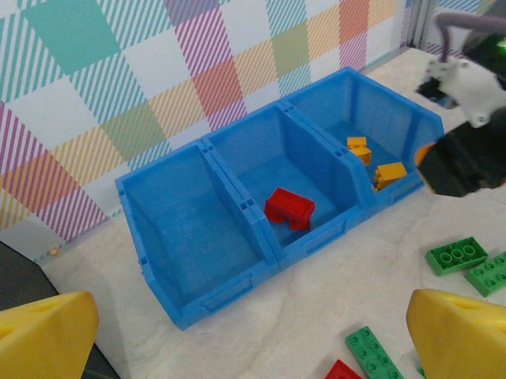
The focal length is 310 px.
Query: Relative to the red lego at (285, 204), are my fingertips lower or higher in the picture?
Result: lower
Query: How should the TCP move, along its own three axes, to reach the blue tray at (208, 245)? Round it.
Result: 7 cm left, then 23 cm down, then 35 cm forward
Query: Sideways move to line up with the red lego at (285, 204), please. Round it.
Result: 6 cm right
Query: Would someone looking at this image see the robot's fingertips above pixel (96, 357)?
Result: yes
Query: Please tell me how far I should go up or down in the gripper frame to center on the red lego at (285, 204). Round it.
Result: 15 cm down
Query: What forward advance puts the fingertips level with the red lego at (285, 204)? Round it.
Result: 34 cm
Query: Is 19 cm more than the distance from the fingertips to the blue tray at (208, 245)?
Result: no
